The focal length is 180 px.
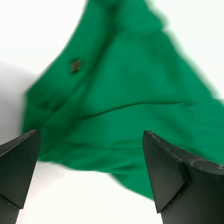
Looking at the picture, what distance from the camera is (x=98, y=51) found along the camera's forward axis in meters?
0.22

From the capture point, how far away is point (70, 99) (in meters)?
0.23

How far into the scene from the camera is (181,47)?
0.835 ft

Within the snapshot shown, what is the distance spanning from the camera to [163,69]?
254mm

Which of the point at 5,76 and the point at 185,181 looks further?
the point at 5,76

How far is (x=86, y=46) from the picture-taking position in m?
0.21

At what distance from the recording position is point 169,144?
0.11 meters

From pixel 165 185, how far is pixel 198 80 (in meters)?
0.22

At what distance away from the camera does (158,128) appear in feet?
0.93

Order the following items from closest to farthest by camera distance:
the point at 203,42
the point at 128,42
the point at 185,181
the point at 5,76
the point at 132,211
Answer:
1. the point at 185,181
2. the point at 5,76
3. the point at 128,42
4. the point at 203,42
5. the point at 132,211

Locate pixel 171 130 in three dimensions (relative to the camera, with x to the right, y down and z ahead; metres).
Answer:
(0.091, 0.029, 0.289)

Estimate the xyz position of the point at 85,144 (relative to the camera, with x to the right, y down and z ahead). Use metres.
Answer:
(-0.036, 0.044, 0.249)

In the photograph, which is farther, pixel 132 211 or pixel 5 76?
pixel 132 211

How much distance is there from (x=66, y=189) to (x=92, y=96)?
0.14 metres

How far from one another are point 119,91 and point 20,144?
15.9 centimetres

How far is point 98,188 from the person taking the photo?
28.2cm

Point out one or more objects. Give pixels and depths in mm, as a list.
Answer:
- cloth (138, 116): 265 mm

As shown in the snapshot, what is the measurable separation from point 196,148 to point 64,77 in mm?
241
